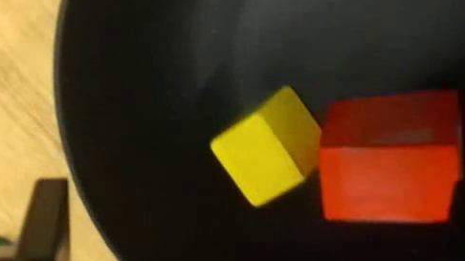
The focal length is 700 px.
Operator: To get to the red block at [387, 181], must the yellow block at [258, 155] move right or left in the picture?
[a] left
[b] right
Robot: [b] right
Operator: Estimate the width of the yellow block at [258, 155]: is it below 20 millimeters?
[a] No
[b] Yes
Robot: [a] No
